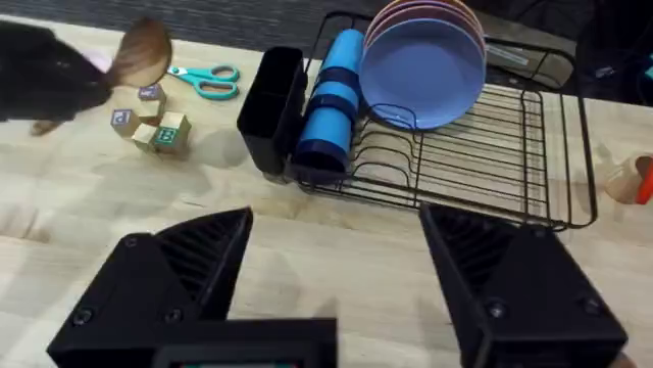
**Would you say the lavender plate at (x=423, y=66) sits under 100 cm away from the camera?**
yes

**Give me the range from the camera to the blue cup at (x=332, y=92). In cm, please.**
approx. 53.1 cm

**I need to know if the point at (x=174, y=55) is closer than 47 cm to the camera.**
no

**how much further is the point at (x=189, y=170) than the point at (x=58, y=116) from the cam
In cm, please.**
approx. 22.1 cm

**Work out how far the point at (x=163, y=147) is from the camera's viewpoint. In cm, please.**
approx. 56.7 cm

